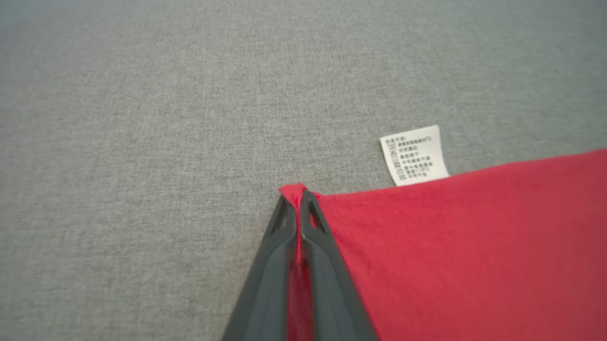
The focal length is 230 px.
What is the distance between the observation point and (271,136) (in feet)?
0.378

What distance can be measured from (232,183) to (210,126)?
1.42 inches

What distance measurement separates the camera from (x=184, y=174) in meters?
0.107

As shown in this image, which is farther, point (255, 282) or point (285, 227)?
point (285, 227)

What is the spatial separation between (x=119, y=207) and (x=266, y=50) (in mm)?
120

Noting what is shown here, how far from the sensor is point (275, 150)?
0.112 m

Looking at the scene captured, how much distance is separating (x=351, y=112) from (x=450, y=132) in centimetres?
5.1

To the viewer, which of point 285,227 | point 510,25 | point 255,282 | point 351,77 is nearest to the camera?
point 255,282

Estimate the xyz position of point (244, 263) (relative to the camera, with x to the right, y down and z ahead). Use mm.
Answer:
(-23, 32, 90)

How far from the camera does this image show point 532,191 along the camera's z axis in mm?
101

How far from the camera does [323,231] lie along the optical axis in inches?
3.27

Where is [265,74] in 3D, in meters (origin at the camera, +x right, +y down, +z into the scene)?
(-0.022, -0.063, 0.135)

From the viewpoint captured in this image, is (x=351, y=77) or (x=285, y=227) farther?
(x=351, y=77)

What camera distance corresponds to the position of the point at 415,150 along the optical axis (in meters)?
0.112

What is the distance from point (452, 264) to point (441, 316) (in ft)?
0.063

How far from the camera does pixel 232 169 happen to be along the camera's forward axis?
0.353 feet

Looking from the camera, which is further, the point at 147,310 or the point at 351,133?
the point at 351,133

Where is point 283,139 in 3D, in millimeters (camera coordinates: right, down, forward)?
(-10, -21, 114)

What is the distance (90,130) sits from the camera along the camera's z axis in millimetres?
119

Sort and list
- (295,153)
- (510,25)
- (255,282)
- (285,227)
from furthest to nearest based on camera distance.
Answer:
(510,25) > (295,153) > (285,227) > (255,282)

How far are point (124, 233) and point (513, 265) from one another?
15.7 centimetres

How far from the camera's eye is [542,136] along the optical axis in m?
0.116
